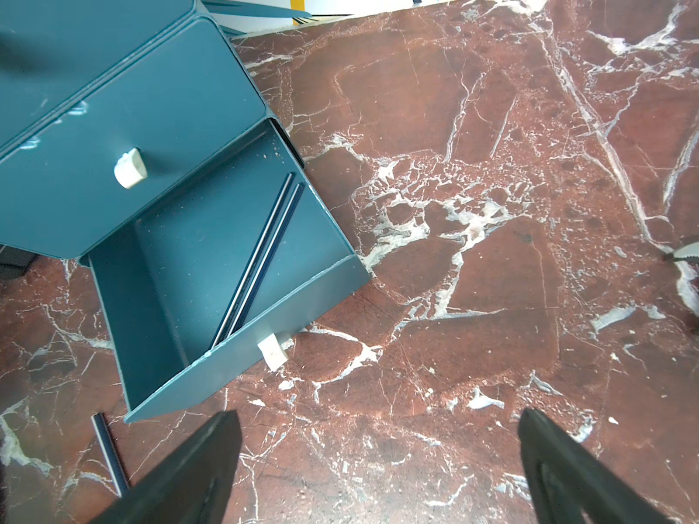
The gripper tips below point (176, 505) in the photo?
No.

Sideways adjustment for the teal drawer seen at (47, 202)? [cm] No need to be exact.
Looks like 21 centimeters left.

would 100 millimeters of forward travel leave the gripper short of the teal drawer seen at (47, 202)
yes

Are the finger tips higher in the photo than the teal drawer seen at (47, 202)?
No.

